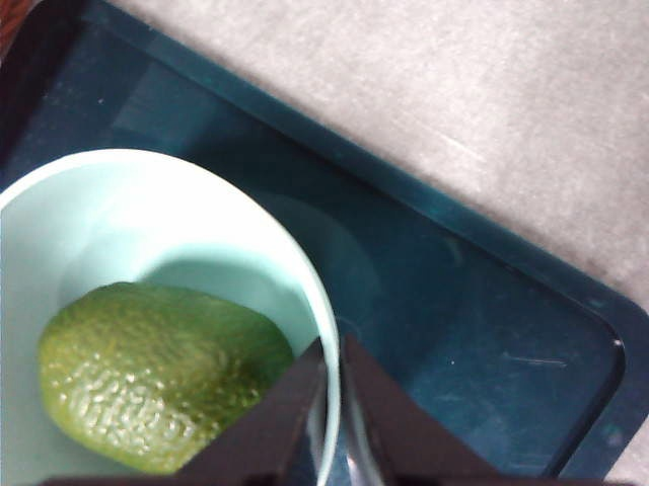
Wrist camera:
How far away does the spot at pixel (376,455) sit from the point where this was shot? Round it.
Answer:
Approx. 3 inches
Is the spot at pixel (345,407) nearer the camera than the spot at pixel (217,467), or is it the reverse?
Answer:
The spot at pixel (217,467)
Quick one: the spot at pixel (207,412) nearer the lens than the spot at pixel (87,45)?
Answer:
Yes
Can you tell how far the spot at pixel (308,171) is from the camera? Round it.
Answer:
Approx. 7 inches
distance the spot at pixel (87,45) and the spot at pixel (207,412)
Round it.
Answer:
Approx. 6 inches
